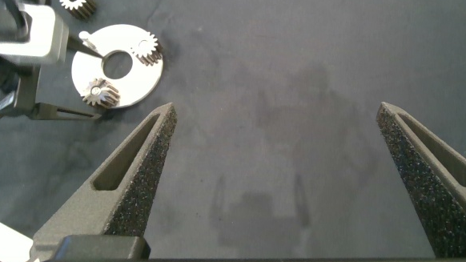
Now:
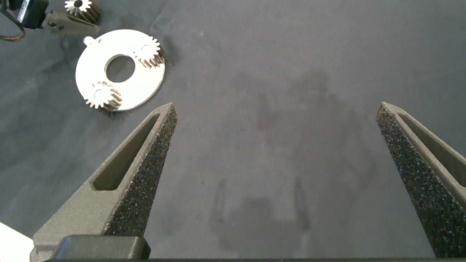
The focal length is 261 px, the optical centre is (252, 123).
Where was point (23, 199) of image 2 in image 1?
[20, 198]
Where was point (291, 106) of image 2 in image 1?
[292, 102]
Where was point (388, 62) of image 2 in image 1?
[390, 58]
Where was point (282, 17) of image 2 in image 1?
[282, 11]
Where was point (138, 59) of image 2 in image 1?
[135, 55]
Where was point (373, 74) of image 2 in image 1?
[374, 70]
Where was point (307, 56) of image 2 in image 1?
[307, 52]
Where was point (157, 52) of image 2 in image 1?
[155, 48]
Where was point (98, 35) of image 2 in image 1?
[95, 30]
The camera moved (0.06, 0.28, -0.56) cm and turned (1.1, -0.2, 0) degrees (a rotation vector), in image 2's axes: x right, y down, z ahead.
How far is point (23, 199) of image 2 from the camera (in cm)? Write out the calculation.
Same point in image 1: (20, 198)
Lens distortion: small
With the camera's turn undone = (20, 198) rotated by (-1.1, 0.2, 0) degrees = (20, 203)
Parallax in y = 203 - 199 = 4 px, too small to triangulate
Estimated depth ≈ 36.6 cm
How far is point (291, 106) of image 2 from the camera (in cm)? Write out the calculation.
Same point in image 1: (292, 102)
Lens distortion: small
With the camera's turn undone = (292, 102) rotated by (-1.1, 0.2, 0) degrees = (293, 107)
Parallax in x = 293 - 291 = 2 px, too small to triangulate
Estimated depth ≈ 39.9 cm
